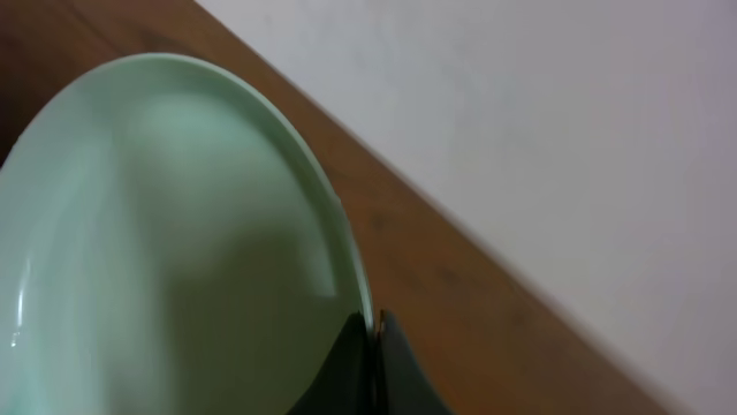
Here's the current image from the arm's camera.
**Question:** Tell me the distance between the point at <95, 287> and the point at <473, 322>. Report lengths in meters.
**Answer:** 0.374 m

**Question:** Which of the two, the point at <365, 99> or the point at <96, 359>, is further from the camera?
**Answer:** the point at <365, 99>

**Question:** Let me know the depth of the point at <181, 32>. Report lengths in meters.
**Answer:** 0.389 m

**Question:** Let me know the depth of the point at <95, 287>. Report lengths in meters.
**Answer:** 0.141 m

